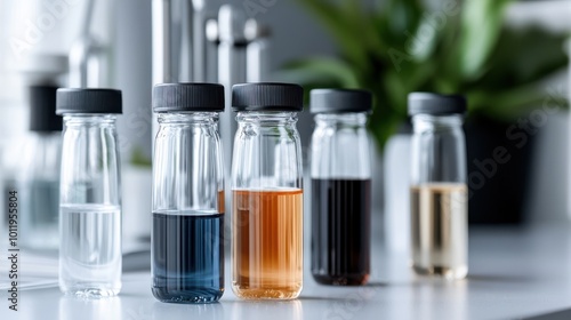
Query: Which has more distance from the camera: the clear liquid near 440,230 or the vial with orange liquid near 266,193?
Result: The clear liquid.
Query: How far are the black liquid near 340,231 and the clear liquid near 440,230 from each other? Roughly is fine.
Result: 5 centimetres.
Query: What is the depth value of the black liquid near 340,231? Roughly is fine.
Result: 50 centimetres.
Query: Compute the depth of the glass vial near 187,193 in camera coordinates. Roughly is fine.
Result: 46 centimetres.
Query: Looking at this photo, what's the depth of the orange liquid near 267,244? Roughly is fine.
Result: 45 centimetres.
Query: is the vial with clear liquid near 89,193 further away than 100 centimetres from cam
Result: No.
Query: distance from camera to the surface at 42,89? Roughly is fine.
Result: 60 centimetres.
